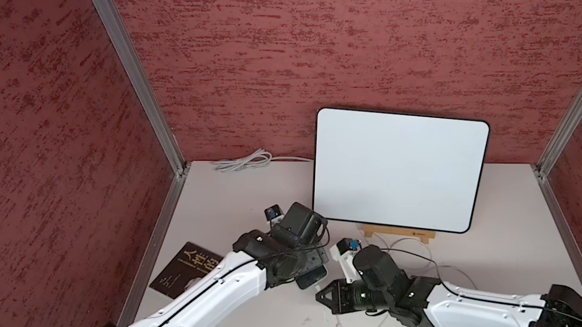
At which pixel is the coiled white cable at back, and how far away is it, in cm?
(223, 165), 119.3 cm
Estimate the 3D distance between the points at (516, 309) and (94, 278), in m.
0.868
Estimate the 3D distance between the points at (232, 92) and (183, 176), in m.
0.348
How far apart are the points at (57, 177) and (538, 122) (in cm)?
122.1
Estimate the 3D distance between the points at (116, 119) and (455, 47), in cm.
86.1
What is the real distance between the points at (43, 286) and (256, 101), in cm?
65.6
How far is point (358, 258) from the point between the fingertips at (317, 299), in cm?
19.1
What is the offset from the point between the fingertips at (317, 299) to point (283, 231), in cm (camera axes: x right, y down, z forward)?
-4.3, -16.1, -18.6
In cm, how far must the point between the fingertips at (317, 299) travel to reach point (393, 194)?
32.6
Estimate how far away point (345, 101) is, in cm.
108.4
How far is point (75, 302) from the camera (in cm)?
79.9
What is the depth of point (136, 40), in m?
0.951
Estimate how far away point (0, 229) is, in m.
0.618
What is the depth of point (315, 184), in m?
0.993
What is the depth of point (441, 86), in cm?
104.8
